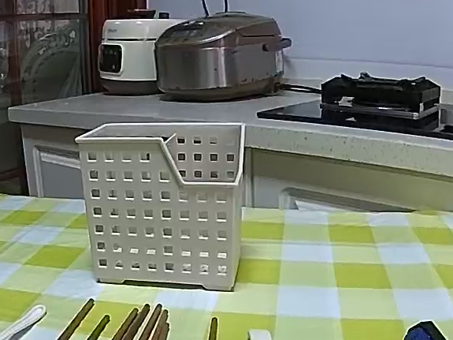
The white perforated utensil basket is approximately 0.15 m in width.
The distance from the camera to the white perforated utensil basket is 0.44 m.
